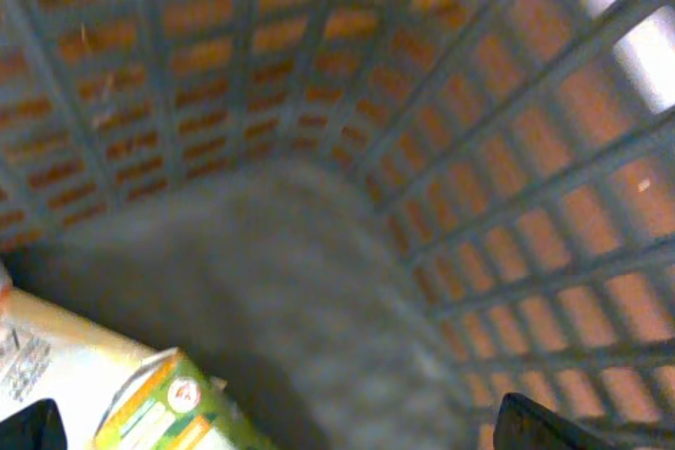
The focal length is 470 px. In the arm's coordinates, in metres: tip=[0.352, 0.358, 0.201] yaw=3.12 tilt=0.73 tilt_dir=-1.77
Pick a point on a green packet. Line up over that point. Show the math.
Green packet: pixel (188, 449)
Where the gripper would land: (233, 397)
Offset right in the image ≈ -0.022 m
Offset up in the image ≈ -0.019 m
Image right, in the arm's axes = (cos(yaw), sin(yaw)) = (cos(3.12), sin(3.12)) = (-1.000, 0.022)
Image up, in the arm's axes = (-sin(yaw), cos(yaw)) = (-0.022, -1.000)
Move = offset right × image right + offset up × image up = -0.022 × (-1.000, 0.022) + (-0.019) × (-0.022, -1.000) = (0.022, 0.019) m
Goal = tip + move = (0.352, 0.358) + (0.022, 0.019) = (0.374, 0.377) m
Length of the move = √(0.022² + 0.019²) = 0.029 m
Lined up before the move (within 0.02 m)? 0.029 ≥ 0.02, so no
